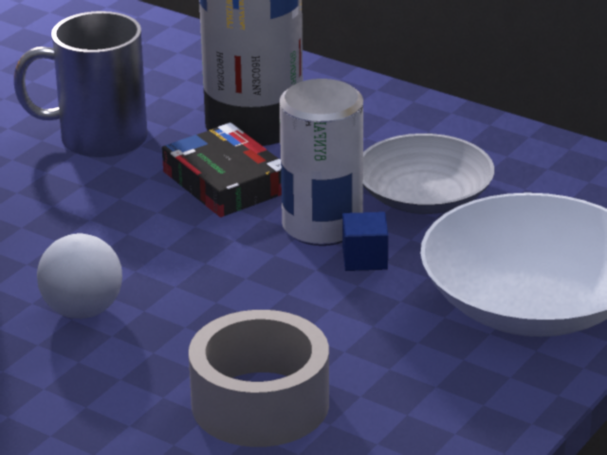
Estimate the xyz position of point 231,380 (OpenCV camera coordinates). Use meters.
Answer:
(-0.050, 0.106, 1.404)

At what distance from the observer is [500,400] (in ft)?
4.789

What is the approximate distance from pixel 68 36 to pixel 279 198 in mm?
242

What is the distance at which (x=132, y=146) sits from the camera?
1766 mm

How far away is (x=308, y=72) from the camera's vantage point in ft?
6.189

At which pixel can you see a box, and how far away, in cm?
(224, 169), 168.8 cm

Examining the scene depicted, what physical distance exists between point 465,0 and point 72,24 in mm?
487

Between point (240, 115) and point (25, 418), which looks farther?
point (240, 115)

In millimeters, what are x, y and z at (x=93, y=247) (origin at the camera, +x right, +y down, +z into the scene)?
(-158, 15, 1524)

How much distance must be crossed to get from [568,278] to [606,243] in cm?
4.1

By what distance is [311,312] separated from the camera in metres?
1.557

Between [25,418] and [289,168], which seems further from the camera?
[289,168]

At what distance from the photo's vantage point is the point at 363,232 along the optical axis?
1.588m

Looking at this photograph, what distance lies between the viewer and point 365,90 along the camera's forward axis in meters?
1.855

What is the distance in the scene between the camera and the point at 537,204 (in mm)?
1610

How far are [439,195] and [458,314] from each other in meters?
0.167

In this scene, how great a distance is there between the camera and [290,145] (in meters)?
1.593

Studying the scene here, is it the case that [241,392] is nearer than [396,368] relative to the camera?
Yes
